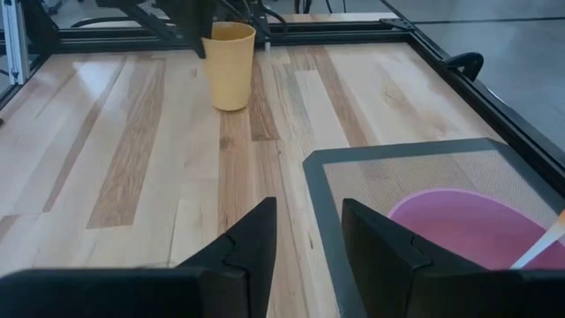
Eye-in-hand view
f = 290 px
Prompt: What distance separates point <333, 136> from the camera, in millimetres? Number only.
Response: 404

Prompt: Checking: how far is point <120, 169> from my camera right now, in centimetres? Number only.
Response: 35.0

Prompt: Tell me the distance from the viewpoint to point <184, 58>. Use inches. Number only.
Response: 21.6

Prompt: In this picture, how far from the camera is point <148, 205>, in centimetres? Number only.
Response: 31.6

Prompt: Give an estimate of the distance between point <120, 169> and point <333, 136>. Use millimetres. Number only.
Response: 278

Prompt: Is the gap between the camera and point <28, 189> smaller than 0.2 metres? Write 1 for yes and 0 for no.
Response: 0

